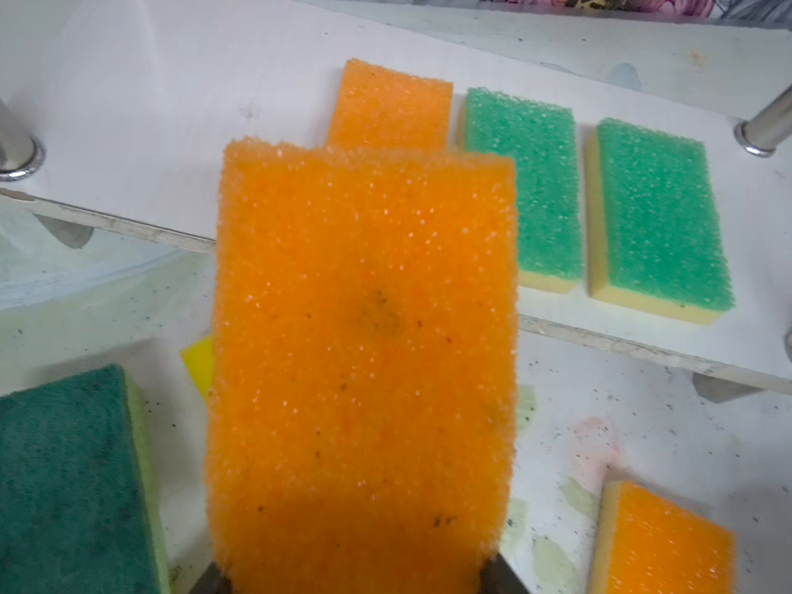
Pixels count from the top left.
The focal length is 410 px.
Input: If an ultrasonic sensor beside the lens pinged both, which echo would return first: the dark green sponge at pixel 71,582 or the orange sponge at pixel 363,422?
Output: the orange sponge
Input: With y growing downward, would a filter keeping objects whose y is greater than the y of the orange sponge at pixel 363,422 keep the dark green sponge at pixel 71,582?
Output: yes
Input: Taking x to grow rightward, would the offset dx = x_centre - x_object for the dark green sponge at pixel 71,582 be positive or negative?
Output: positive
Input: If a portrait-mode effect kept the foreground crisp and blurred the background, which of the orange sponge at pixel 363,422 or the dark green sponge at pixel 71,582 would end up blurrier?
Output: the dark green sponge
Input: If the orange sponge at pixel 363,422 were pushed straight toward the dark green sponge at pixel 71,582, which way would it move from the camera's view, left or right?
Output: left
